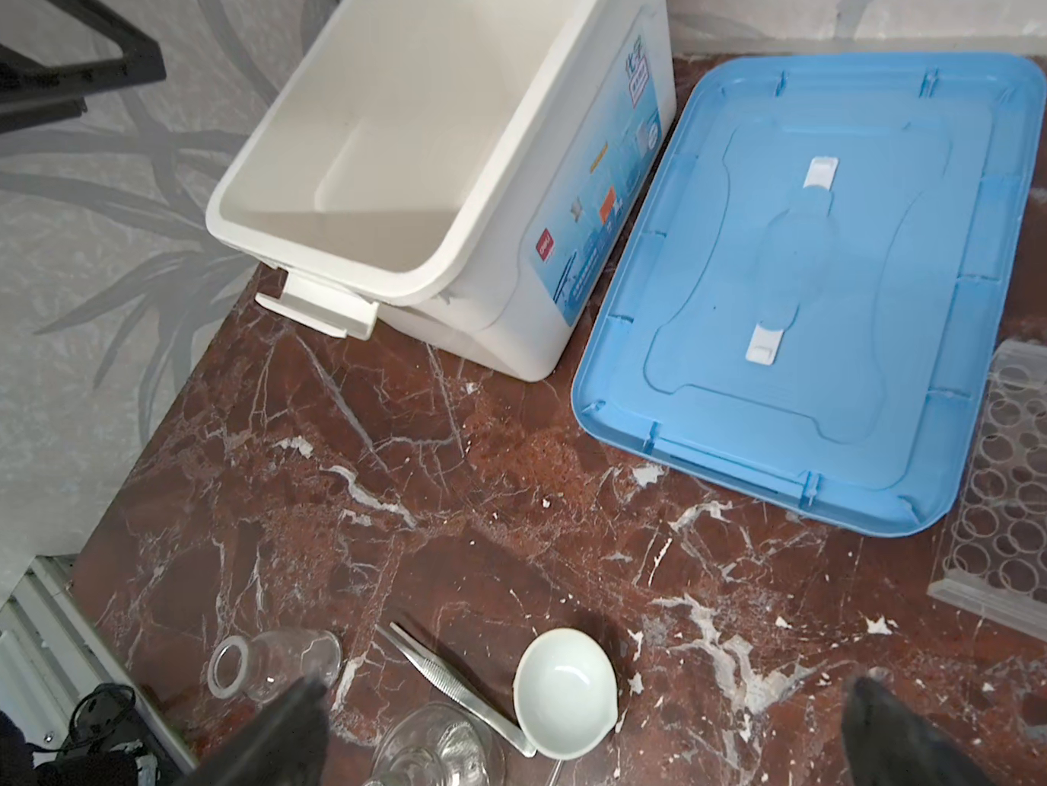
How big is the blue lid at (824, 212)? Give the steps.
Physical span ≈ 33.7 cm
Edges: (751, 494), (866, 54)
Span in pixels = sqrt((866 - 751)^2 + (494 - 54)^2) = 455 px
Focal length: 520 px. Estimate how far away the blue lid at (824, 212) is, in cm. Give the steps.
Depth = focal length * physical span / span in pixels = 520 * 33.7 / 455 = 38.5 cm
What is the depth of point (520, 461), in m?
0.40
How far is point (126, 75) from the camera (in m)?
0.22
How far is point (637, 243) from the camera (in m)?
0.41
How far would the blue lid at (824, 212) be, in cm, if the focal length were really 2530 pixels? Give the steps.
Depth = focal length * physical span / span in pixels = 2530 * 33.7 / 455 = 187.4 cm
